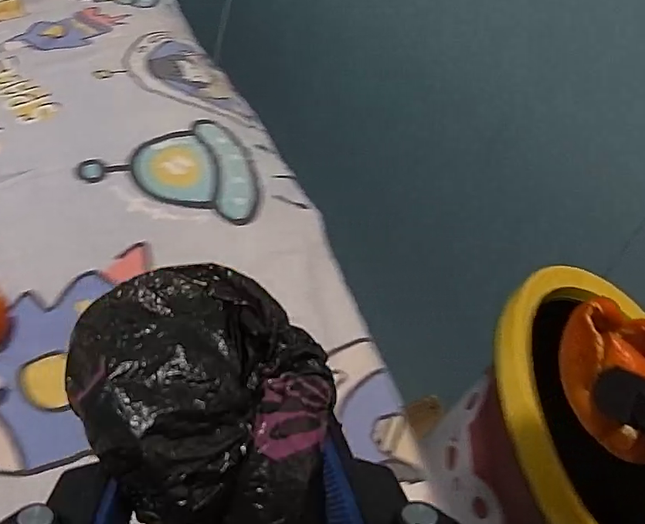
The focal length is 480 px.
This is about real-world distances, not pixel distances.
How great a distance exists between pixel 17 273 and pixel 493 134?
2.059 feet

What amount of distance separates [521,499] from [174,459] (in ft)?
0.899

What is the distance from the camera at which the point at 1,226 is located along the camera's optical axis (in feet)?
1.020

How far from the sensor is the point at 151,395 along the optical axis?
83mm

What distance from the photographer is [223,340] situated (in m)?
0.098

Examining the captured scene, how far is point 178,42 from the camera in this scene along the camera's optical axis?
63.8cm

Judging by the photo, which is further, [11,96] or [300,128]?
[300,128]

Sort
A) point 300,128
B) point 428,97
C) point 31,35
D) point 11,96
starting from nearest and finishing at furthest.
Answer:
point 11,96 < point 31,35 < point 428,97 < point 300,128

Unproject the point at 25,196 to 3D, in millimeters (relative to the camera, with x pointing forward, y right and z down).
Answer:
(338, -243, -61)

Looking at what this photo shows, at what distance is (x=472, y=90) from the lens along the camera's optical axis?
0.674 m

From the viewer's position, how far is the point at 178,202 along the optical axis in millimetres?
383

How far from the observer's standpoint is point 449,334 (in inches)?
30.33

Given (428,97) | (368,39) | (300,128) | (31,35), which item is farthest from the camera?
(300,128)

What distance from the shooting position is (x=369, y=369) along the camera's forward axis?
0.332 meters

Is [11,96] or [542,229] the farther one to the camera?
[542,229]

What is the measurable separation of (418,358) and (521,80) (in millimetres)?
505

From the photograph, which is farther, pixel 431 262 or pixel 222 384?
pixel 431 262

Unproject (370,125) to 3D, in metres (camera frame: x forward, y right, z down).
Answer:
(0.917, 0.102, -0.269)

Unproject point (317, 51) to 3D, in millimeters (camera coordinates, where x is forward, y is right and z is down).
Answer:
(1054, 6, -499)

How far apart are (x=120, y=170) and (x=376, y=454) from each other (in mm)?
315

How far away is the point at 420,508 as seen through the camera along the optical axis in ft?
0.255

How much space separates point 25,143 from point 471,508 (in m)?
0.507

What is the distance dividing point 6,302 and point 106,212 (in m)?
0.112
